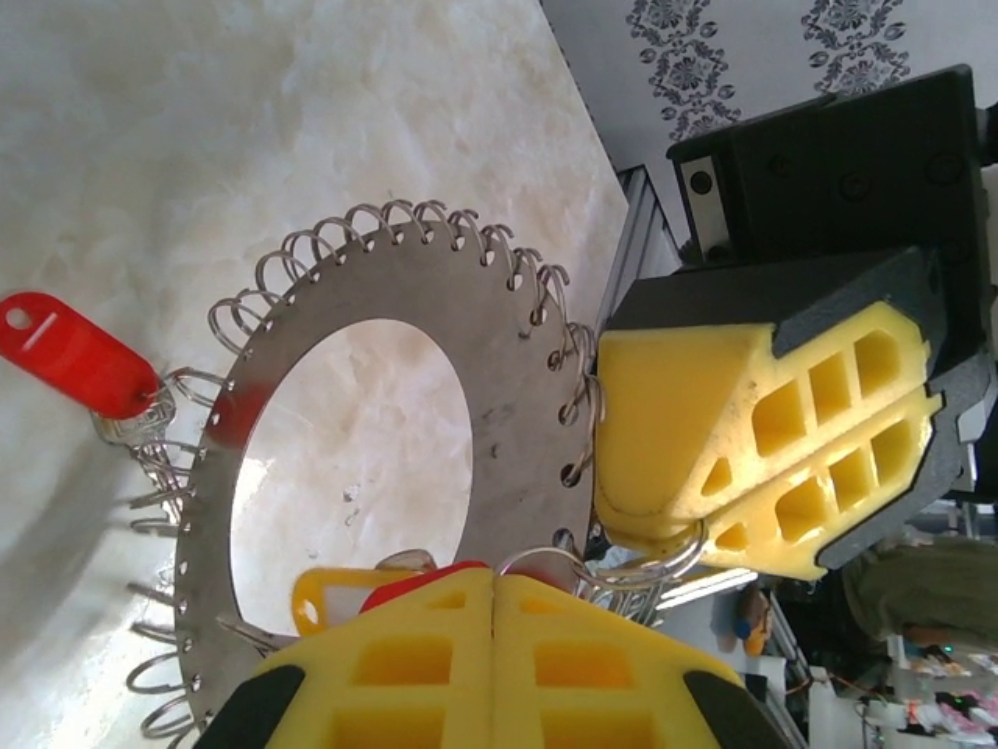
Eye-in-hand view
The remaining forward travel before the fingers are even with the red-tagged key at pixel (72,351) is 96 millimeters.
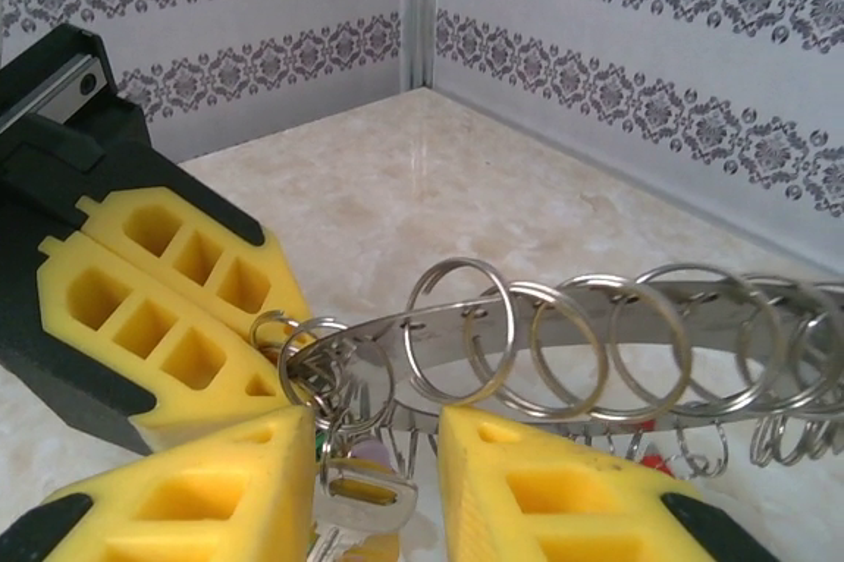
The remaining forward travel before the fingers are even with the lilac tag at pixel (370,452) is 21 millimeters.
